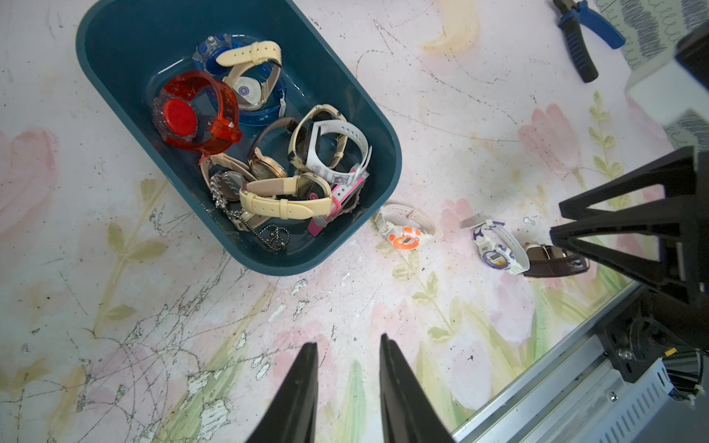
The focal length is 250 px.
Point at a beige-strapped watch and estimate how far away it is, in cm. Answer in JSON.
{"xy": [254, 192], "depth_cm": 21.0}
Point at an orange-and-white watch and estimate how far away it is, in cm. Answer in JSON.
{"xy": [407, 237], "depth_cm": 24.9}
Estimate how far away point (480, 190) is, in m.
0.312
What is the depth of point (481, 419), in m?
0.259
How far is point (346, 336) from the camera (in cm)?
24.3
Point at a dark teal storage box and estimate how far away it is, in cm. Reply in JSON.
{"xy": [134, 35], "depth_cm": 20.7}
